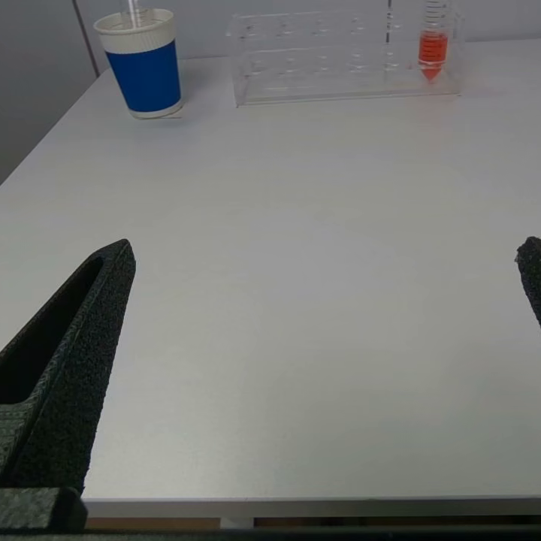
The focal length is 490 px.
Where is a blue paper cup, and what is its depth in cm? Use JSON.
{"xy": [137, 34], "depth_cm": 45.6}
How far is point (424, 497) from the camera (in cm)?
20.1
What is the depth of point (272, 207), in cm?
37.1
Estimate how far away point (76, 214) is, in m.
0.387
